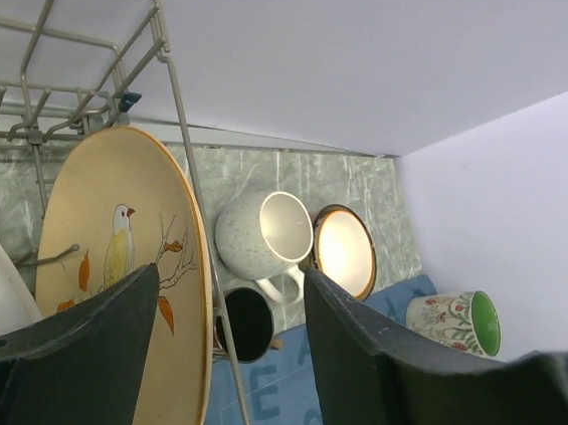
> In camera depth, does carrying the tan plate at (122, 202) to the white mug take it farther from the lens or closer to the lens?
farther
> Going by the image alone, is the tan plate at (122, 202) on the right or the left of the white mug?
left
